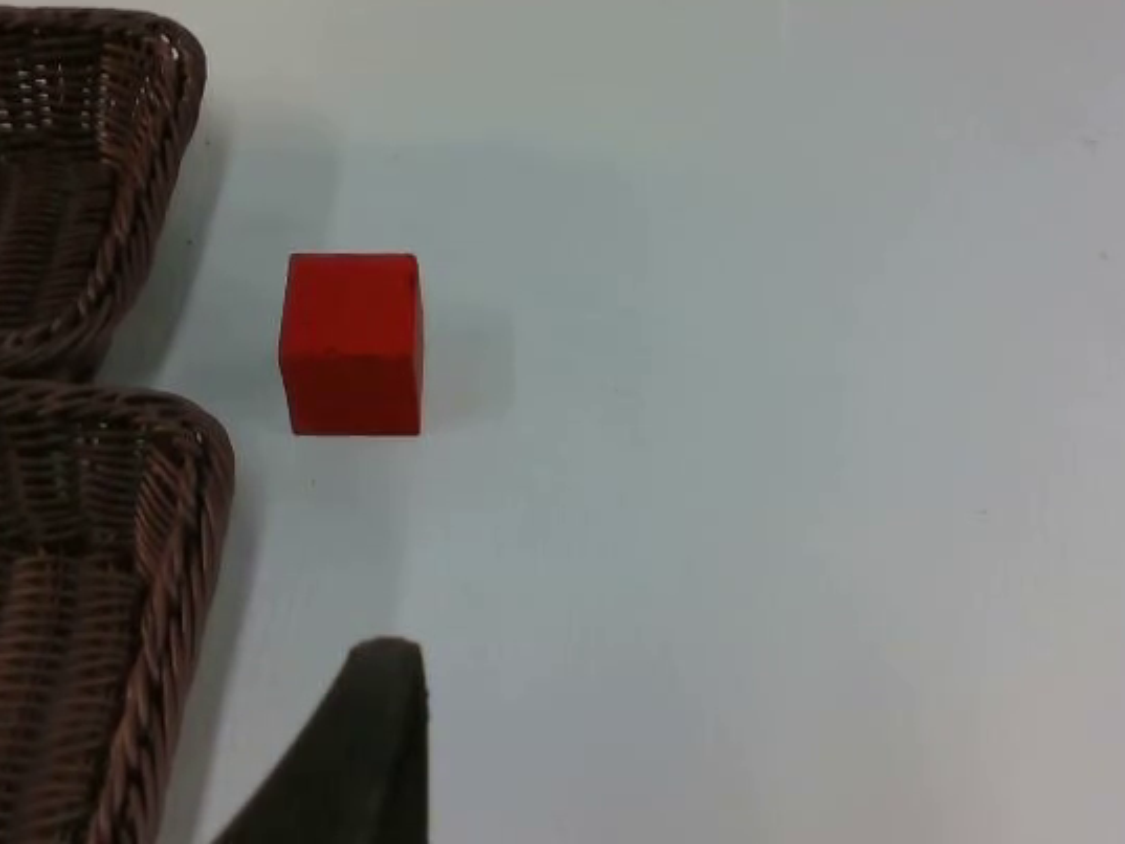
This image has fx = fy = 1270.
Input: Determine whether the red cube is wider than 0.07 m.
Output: no
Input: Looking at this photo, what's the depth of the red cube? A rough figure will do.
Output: Depth: 0.45 m.
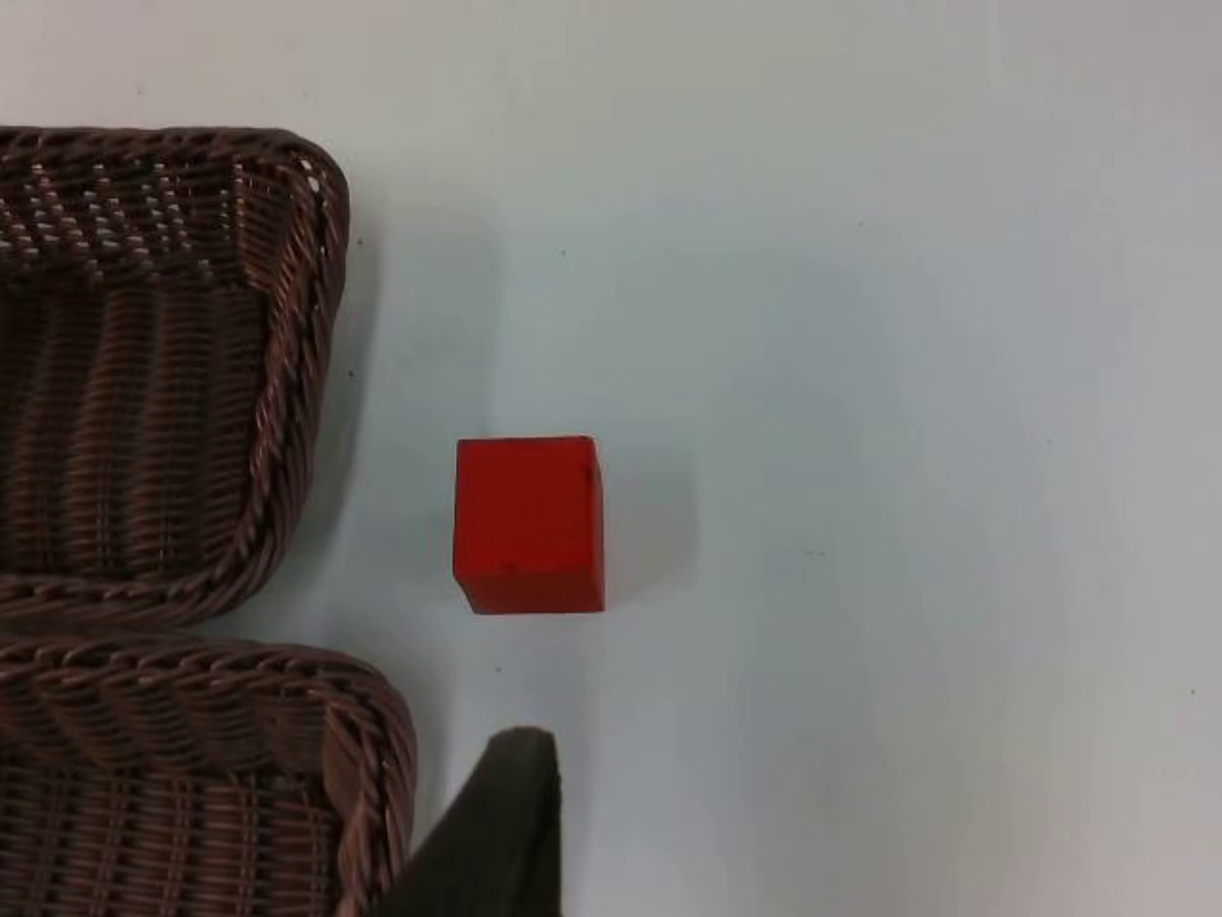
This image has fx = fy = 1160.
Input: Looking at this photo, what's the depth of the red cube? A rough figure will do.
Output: Depth: 0.39 m.
